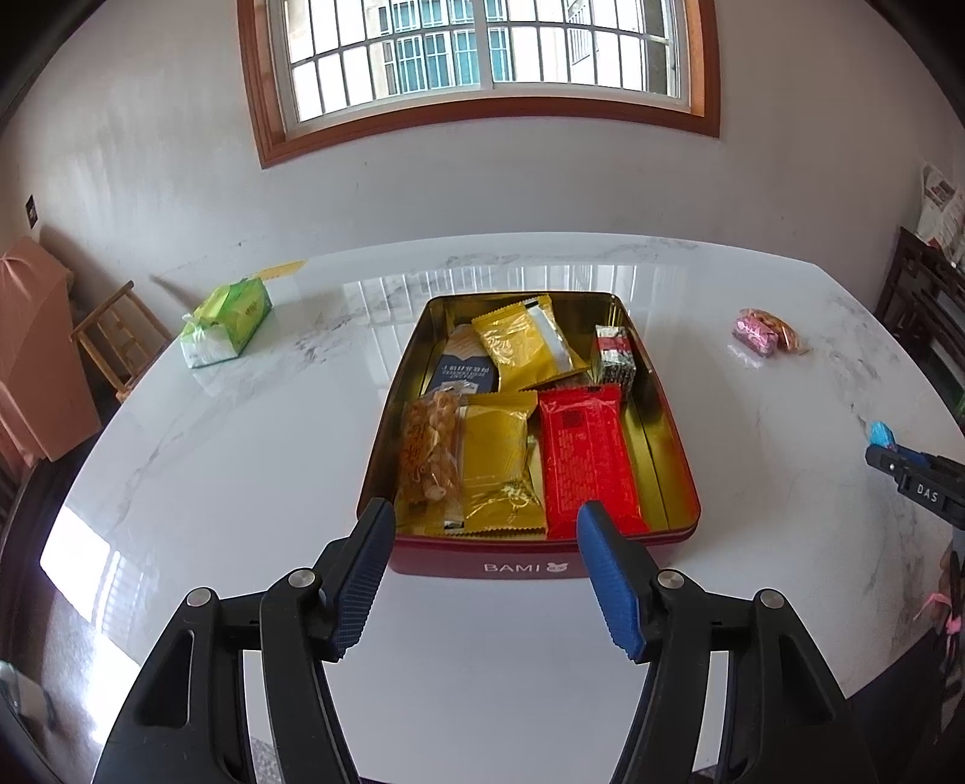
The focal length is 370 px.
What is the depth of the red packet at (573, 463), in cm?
23.5
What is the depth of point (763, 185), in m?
0.890
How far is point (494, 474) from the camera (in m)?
0.224
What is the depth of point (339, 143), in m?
0.875
